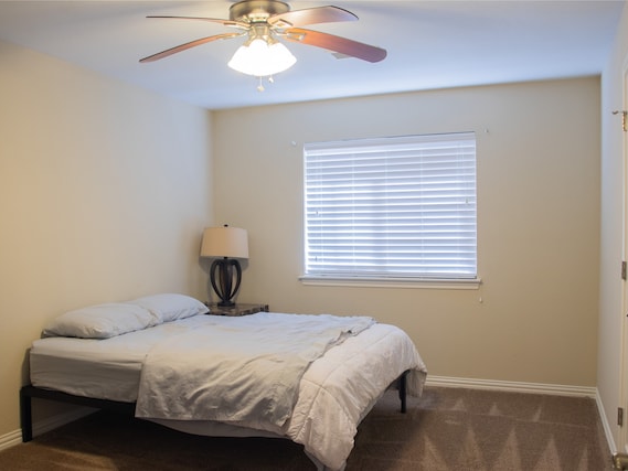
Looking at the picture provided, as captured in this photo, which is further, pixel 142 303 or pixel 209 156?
pixel 209 156

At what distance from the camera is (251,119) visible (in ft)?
17.0

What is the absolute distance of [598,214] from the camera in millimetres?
4182

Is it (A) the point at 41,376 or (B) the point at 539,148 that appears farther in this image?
(B) the point at 539,148

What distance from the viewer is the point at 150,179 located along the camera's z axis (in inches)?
175

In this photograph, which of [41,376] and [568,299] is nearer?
[41,376]

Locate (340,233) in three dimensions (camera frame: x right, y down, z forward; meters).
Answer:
(0.24, -0.02, 4.95)

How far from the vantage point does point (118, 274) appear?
4.11 metres

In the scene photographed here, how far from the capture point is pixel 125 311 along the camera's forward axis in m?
3.67

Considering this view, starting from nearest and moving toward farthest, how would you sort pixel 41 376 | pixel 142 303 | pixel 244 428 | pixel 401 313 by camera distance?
pixel 244 428 < pixel 41 376 < pixel 142 303 < pixel 401 313

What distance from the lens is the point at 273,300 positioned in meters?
5.11

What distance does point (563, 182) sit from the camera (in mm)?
4268

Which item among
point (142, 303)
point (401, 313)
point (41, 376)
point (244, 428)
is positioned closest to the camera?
point (244, 428)

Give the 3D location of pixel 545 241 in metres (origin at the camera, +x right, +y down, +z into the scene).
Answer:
(1.83, 0.04, 4.30)

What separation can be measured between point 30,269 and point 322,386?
6.76 ft

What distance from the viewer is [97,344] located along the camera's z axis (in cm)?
325

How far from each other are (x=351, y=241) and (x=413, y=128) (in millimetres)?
1126

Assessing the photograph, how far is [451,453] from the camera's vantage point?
10.3 feet

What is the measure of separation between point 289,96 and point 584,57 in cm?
231

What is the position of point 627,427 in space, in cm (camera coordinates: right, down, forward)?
(153, 94, 265)

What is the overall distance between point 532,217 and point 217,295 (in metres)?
2.84

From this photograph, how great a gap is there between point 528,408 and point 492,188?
1717mm

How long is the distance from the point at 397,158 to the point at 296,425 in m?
2.81
